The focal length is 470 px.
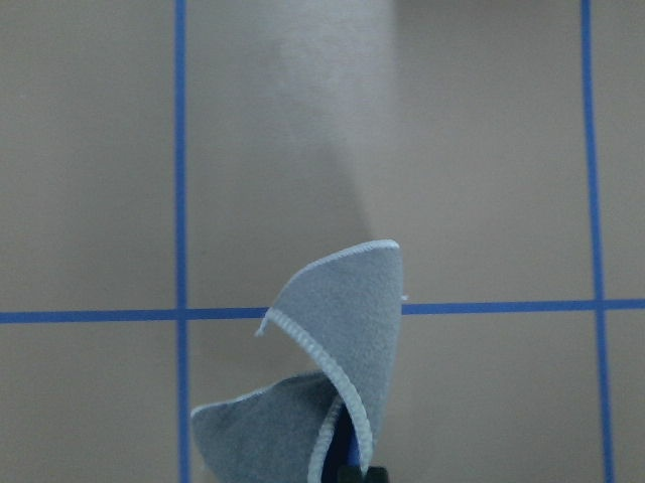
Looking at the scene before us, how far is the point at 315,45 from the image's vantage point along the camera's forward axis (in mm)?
454

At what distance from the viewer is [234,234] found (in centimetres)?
44.2

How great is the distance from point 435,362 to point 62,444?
0.35 meters

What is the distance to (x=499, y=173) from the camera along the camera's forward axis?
456 millimetres

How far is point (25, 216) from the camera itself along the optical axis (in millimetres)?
434

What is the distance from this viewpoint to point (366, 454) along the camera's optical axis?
198 millimetres

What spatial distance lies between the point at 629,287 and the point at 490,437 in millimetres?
201

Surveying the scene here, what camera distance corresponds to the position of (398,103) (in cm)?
45.5

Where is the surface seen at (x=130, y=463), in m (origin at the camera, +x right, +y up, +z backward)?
(-0.178, -0.206, -0.428)

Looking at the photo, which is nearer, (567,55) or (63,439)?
(63,439)

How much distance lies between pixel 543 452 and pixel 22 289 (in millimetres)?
515

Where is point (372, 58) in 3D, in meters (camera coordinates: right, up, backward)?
(0.048, 0.177, -0.456)

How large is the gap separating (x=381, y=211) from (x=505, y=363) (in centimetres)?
18.9

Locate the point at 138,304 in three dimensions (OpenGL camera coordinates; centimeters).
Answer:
(-17.3, -6.0, -43.5)

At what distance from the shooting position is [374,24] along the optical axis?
0.46 meters

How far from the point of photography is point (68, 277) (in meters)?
0.43

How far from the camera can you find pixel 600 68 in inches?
18.35

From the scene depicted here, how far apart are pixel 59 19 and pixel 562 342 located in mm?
575

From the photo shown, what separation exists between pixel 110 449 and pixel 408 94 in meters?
0.44
